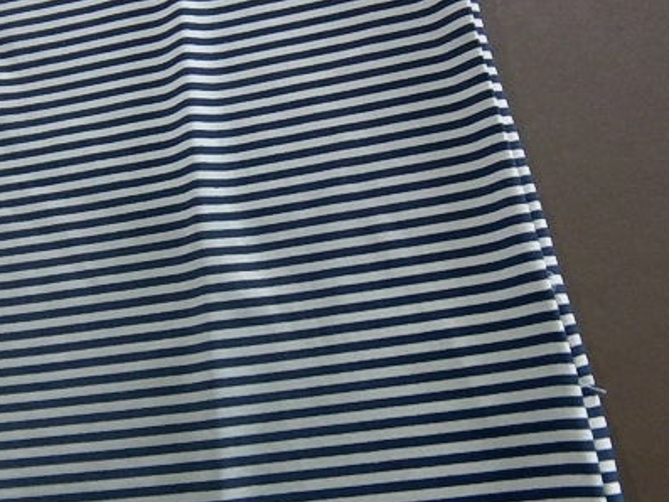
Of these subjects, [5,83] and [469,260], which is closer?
[469,260]

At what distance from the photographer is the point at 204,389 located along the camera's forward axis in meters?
0.260

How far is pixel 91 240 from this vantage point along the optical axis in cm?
28.4

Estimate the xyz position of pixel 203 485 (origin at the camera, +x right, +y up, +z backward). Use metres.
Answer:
(-0.042, -0.076, -0.255)

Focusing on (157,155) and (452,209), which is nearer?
(452,209)

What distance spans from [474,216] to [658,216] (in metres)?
0.058

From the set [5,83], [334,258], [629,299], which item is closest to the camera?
[629,299]

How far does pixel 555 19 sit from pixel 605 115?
40mm

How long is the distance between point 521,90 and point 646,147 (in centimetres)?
4.5

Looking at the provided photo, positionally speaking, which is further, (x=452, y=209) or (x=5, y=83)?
(x=5, y=83)

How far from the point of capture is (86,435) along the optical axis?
0.268 metres

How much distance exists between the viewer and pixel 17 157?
0.300m

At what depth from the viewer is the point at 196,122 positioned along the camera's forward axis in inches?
11.11

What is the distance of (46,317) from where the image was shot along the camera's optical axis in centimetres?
28.1

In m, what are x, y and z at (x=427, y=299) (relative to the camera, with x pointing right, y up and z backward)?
(0.030, -0.016, -0.254)

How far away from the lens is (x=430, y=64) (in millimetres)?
272

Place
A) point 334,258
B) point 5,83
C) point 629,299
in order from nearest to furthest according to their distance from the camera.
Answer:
point 629,299
point 334,258
point 5,83

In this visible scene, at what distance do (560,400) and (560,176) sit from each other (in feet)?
0.240

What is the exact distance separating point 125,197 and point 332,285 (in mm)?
85

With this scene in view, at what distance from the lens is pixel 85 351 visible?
0.901 feet

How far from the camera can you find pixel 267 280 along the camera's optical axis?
10.48 inches

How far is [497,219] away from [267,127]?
0.293 feet

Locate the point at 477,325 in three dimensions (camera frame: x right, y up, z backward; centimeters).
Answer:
(4.6, -2.4, -24.8)
